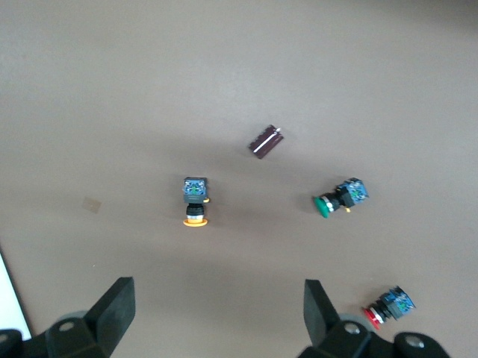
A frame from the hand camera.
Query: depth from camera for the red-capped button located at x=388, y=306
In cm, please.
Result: 49.1 centimetres
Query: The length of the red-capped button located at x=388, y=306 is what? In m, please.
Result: 0.078 metres
